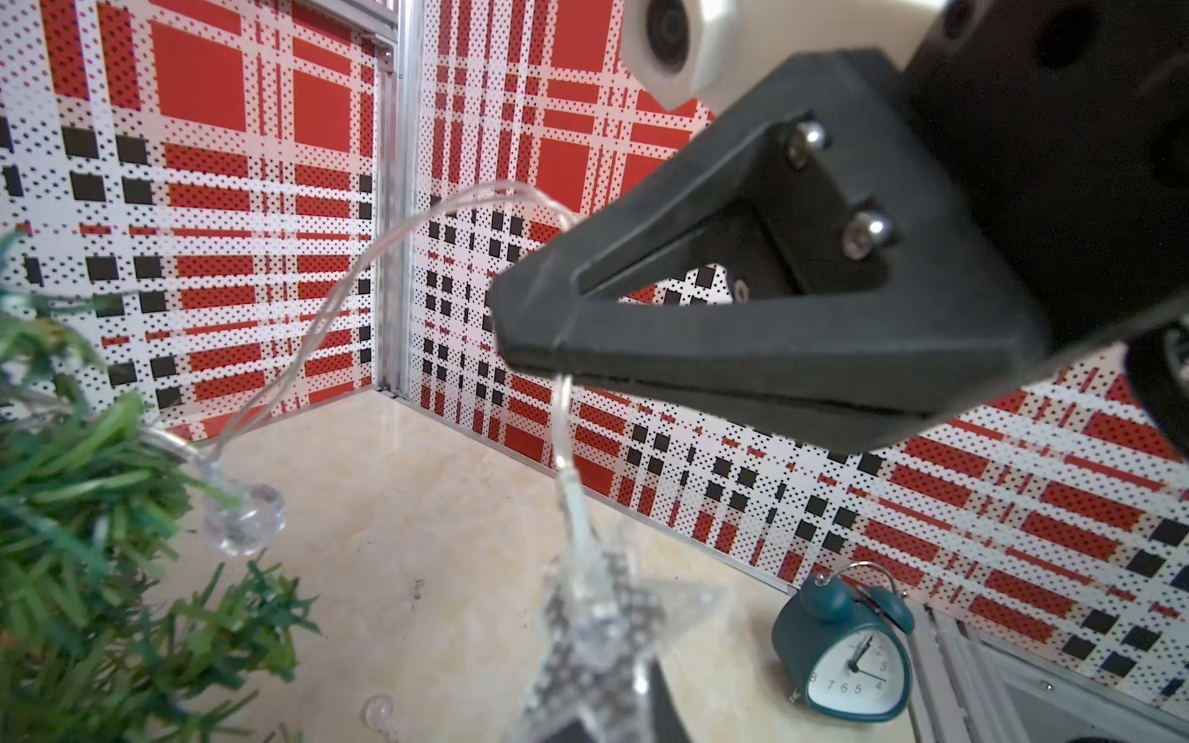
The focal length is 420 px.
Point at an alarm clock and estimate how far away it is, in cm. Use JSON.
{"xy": [840, 648], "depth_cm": 31.2}
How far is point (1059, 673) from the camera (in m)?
0.408
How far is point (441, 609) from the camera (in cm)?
34.1
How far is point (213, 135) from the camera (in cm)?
42.2
